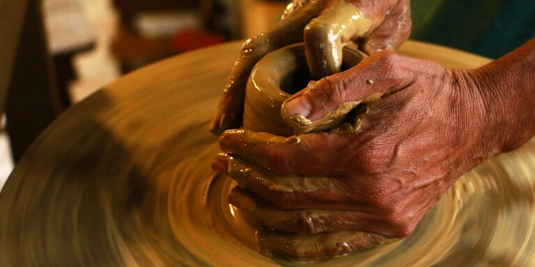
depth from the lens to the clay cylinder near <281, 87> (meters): 0.644
